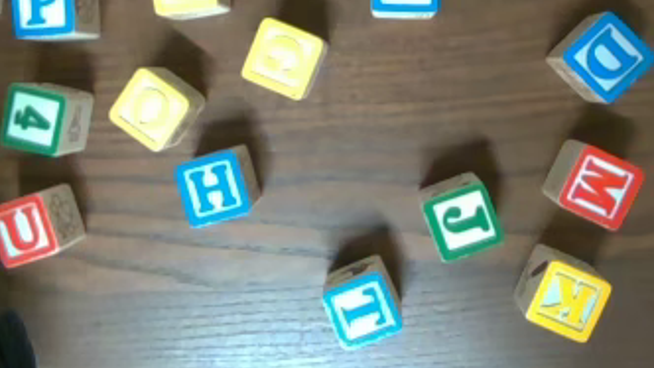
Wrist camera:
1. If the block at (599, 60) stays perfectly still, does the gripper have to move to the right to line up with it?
yes
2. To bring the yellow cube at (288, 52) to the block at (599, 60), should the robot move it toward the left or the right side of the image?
right
